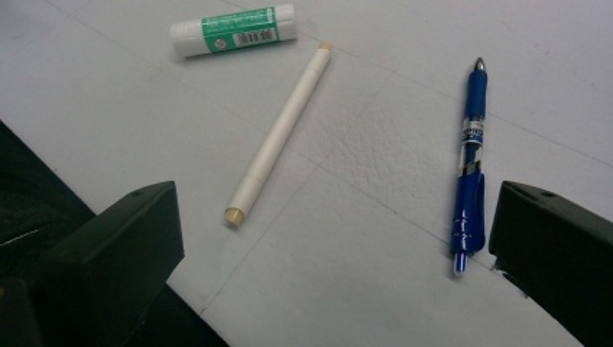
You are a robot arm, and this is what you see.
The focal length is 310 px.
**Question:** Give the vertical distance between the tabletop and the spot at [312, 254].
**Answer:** Its height is 0.0cm.

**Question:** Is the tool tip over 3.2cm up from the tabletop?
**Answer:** Yep.

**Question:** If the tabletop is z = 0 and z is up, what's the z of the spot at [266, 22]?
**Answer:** Its height is 2.2cm.

